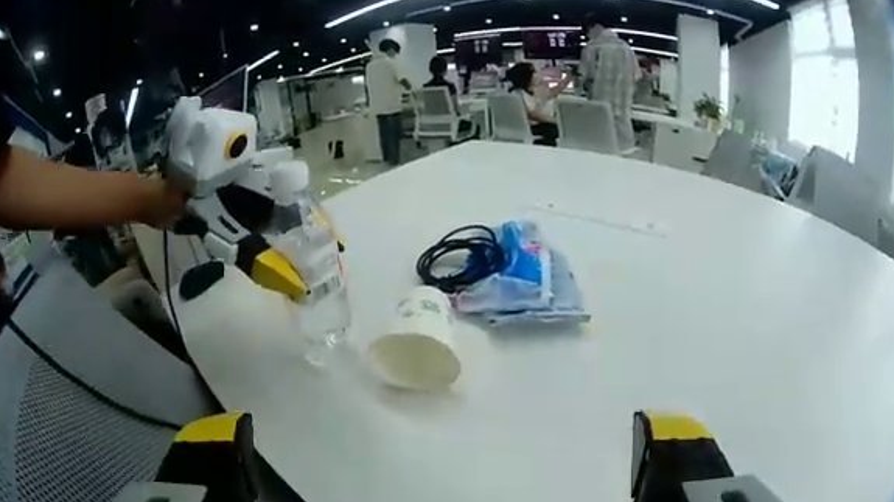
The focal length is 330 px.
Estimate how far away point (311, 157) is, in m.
4.879
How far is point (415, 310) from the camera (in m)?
0.279
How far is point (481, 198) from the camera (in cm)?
66.0
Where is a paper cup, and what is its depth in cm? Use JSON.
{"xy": [412, 353], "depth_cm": 25.9}
